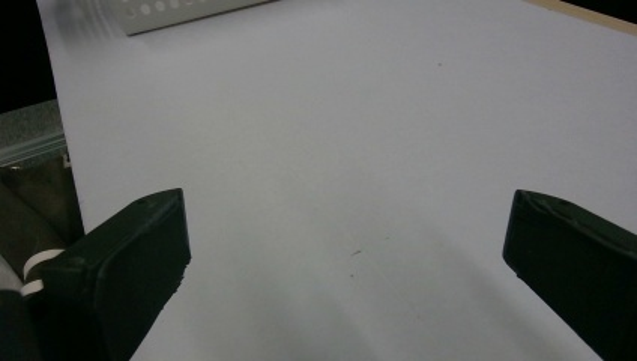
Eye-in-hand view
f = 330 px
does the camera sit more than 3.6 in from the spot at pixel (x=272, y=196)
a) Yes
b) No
a) Yes
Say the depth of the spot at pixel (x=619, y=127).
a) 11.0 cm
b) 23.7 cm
b) 23.7 cm
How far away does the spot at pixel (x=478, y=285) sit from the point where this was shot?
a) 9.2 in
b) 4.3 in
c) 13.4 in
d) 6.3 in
d) 6.3 in
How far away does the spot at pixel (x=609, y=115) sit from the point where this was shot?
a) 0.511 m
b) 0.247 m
b) 0.247 m
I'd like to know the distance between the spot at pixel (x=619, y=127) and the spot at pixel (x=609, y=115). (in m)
0.015 m
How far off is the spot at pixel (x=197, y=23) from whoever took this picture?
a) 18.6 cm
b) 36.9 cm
b) 36.9 cm
